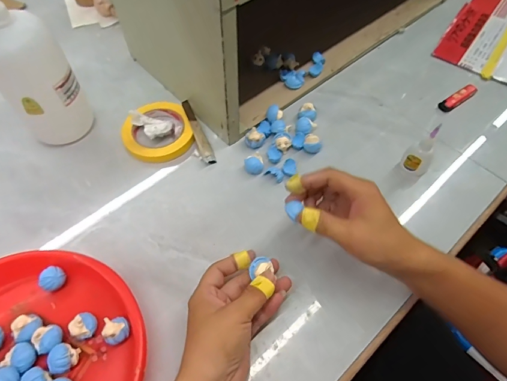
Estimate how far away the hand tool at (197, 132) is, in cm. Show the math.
Edge pixels: (182, 101), (211, 164)
Physical span across the view: about 10.5 cm
Apparent span = sqrt((211 - 182)^2 + (164 - 101)^2) = 69 px
Focal length: about 350 px
Distance from the camera = focal length * physical span / apparent span = 350 * 10.5 / 69 = 53.3 cm
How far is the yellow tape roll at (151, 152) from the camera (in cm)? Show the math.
Edge pixels: (120, 132), (193, 133)
Physical span across the view: about 11.1 cm
Apparent span = sqrt((193 - 120)^2 + (133 - 132)^2) = 73 px
Distance from the camera = focal length * physical span / apparent span = 350 * 11.1 / 73 = 53.2 cm
